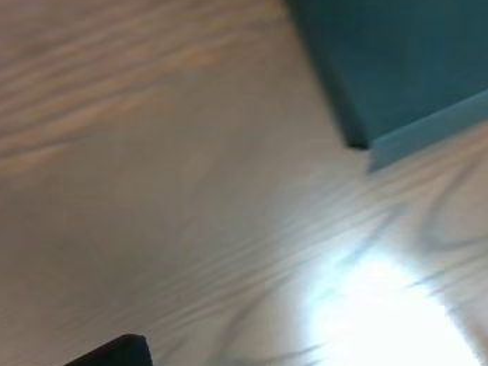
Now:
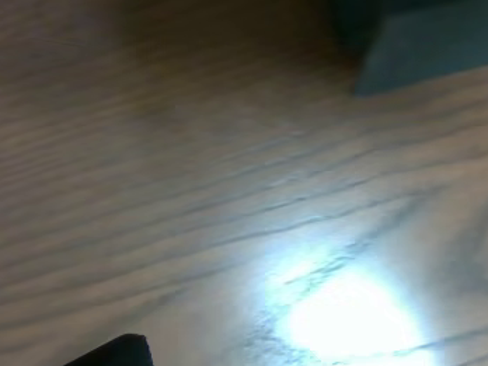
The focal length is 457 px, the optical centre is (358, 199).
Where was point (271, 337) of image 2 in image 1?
[338, 289]
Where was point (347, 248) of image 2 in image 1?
[367, 239]
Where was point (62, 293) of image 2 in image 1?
[239, 282]
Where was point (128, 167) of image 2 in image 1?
[261, 218]
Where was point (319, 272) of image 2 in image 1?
[356, 253]
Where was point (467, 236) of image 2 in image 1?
[426, 223]
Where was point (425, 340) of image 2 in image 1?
[413, 280]
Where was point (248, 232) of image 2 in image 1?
[319, 238]
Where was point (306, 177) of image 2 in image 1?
[342, 208]
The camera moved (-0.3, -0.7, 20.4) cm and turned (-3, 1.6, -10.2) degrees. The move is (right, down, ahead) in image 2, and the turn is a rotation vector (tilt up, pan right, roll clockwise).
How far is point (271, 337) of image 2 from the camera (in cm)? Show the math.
Match in image 1: (338, 289)
Lens distortion: small
With the camera's turn undone = (338, 289) rotated by (3, -1.6, 10.2) degrees = (312, 259)
Shift in y = 259 − 337 = -78 px
Pixels from centre = 259 − 199 = 60 px
Depth = (focal length × move down − pixels from centre × move ahead) ÷ shift = (457 × (-0.7) − 60 × 20.4) ÷ (-78) = (-319.9 − 1224) ÷ (-78) = -1543.9 ÷ (-78) = 19.8 cm
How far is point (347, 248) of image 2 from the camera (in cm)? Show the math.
Match in image 1: (367, 239)
Lens distortion: small
With the camera's turn undone = (367, 239) rotated by (3, -1.6, 10.2) degrees = (349, 215)
Shift in y = 215 − 248 = -33 px
Pixels from centre = 215 − 199 = 16 px
Depth = (focal length × move down − pixels from centre × move ahead) ÷ shift = (457 × (-0.7) − 16 × 20.4) ÷ (-33) = (-319.9 − 326.4) ÷ (-33) = -646.3 ÷ (-33) = 19.6 cm
